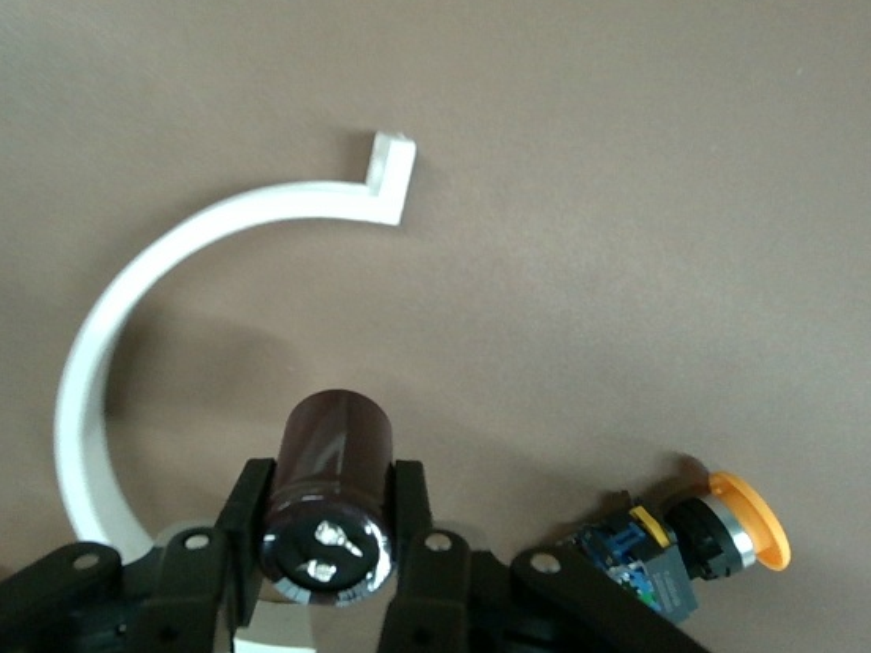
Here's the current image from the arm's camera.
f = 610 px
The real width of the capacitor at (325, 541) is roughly 2.5 cm.
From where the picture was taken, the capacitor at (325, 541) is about 12.3 cm away.
